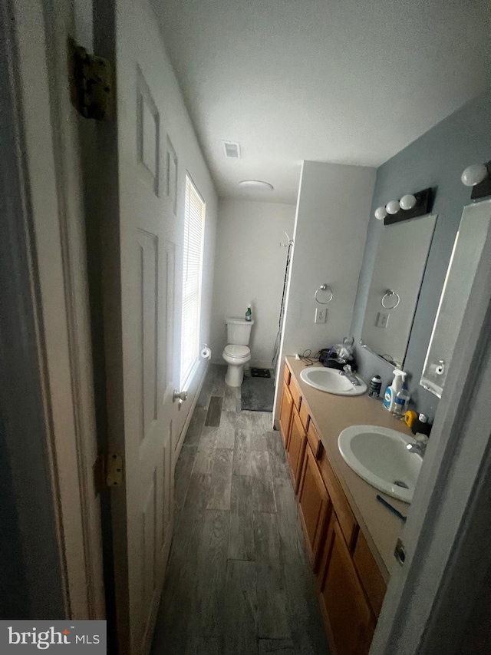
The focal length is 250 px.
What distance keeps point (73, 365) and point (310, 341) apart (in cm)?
201

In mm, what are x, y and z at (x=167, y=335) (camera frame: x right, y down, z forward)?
(-312, 34, 993)

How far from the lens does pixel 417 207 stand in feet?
4.77

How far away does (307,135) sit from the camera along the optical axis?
1569mm

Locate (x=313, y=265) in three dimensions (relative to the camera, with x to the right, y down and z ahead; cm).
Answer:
(58, -53, 212)

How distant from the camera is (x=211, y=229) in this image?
2.92m

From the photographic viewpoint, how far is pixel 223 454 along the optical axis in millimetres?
2113

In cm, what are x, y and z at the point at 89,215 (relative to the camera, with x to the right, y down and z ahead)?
(-33, -23, 52)

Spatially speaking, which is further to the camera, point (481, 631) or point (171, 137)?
point (171, 137)

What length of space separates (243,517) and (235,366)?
1772mm

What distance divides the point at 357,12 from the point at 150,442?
1.57 meters

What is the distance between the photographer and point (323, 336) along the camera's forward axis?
7.41 ft

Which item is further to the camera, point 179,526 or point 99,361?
point 179,526

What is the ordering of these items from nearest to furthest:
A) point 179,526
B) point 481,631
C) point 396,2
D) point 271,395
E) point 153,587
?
point 481,631, point 396,2, point 153,587, point 179,526, point 271,395

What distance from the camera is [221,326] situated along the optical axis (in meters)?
3.72

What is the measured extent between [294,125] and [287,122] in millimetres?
53

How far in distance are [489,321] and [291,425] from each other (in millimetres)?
1714

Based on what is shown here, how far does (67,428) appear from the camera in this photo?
18.6 inches

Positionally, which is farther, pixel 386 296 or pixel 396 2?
pixel 386 296

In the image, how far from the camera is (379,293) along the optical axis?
5.98 feet

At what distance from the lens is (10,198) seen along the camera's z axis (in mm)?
342

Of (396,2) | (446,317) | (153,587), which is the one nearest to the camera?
(396,2)

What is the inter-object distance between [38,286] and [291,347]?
6.75 feet
